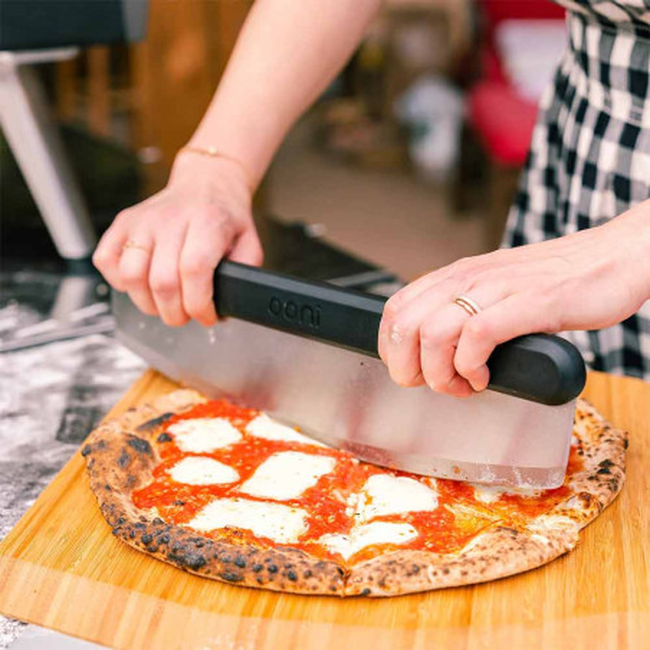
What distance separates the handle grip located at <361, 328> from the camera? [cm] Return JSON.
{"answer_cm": 80.8}
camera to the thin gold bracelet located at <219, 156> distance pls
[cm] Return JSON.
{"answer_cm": 95.7}
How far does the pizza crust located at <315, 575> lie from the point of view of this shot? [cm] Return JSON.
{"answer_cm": 75.3}
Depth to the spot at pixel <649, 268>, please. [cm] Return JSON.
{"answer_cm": 74.5}
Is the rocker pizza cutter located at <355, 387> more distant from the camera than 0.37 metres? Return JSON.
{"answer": true}
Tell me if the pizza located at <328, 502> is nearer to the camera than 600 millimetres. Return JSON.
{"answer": false}
